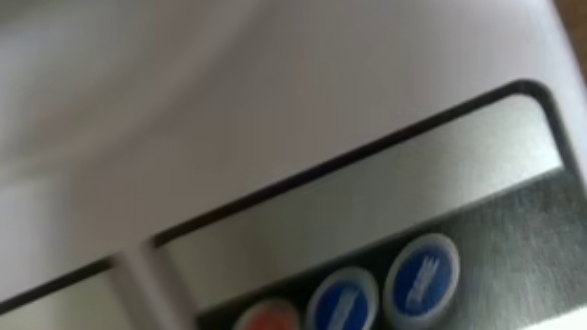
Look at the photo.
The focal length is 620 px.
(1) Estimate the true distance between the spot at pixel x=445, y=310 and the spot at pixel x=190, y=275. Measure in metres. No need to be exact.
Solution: About 0.04 metres apart.
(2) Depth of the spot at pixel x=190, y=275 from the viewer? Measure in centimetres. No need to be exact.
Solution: It's about 10 centimetres away.
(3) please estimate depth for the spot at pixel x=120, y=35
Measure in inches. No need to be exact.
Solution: 4 inches from the camera.
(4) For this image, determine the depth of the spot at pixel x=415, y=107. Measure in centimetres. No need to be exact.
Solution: Approximately 10 centimetres.
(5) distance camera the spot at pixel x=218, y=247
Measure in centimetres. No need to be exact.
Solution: 10 centimetres.
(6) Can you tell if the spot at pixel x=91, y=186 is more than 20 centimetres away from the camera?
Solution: no
